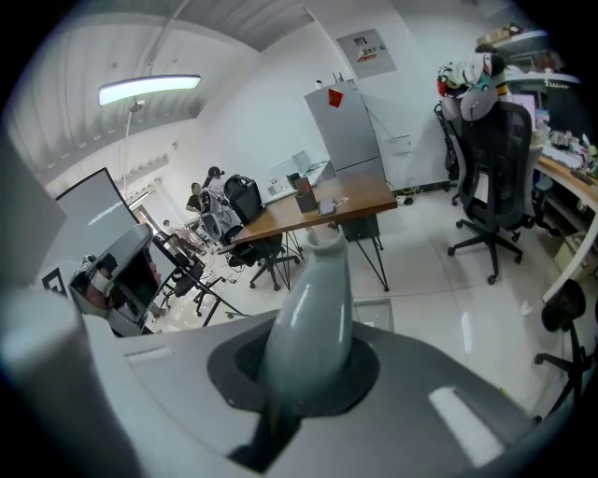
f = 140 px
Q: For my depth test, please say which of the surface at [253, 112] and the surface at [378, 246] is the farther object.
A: surface at [253, 112]
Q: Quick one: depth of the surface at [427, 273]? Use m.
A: 0.85
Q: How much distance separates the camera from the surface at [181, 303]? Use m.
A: 2.05
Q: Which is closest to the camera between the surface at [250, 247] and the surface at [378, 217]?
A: surface at [250, 247]
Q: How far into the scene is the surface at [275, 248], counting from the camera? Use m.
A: 1.39
